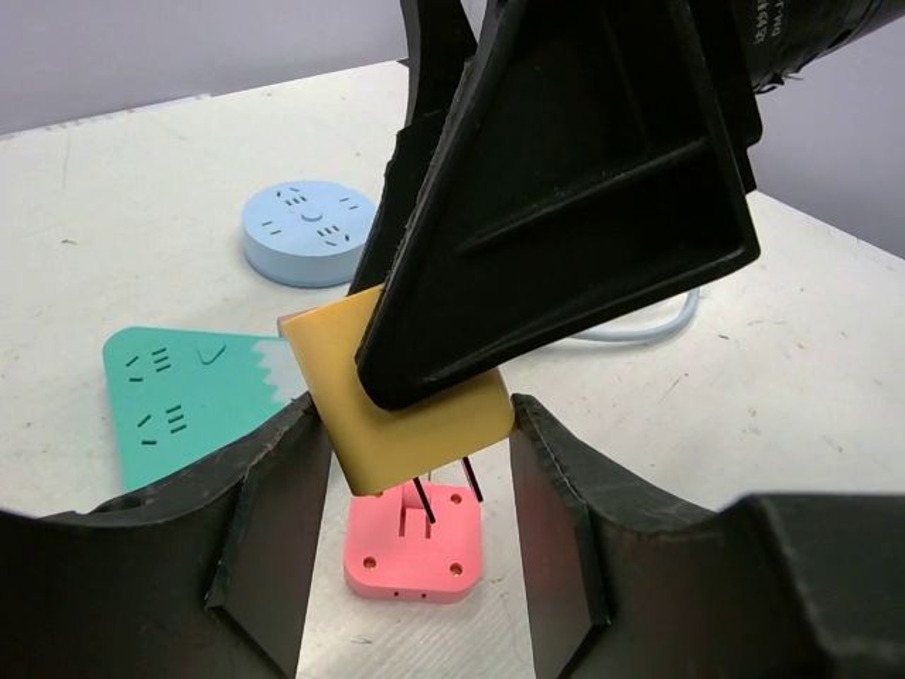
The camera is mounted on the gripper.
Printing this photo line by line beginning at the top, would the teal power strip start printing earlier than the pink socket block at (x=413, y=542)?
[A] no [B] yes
B
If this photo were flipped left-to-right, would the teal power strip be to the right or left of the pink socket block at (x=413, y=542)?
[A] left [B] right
B
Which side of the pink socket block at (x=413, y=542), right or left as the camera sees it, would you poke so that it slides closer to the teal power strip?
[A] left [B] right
B
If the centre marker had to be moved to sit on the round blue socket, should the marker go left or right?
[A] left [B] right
A
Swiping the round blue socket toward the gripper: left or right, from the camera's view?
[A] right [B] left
A
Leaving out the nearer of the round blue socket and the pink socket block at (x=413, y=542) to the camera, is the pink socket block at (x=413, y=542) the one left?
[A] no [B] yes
A
